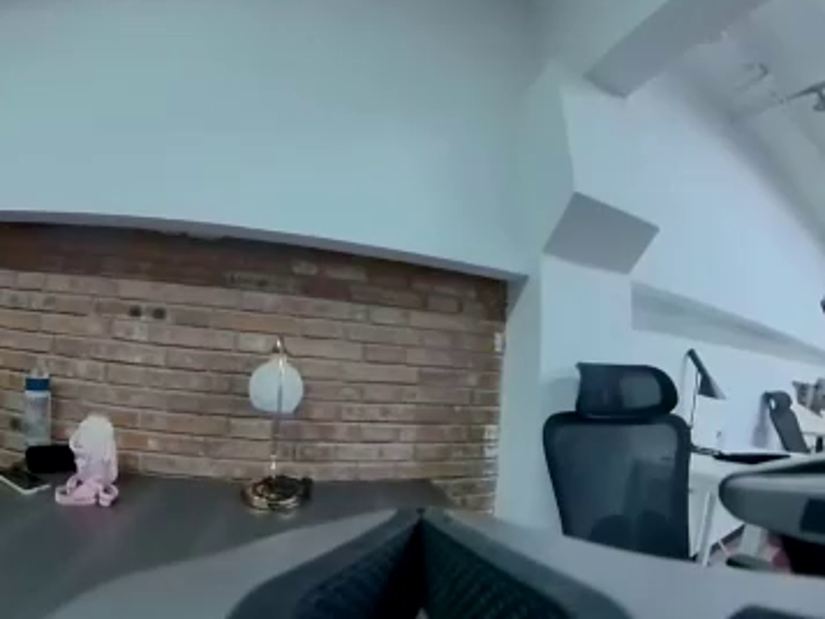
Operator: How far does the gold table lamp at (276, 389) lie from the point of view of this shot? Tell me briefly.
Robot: Its depth is about 77.8 cm.
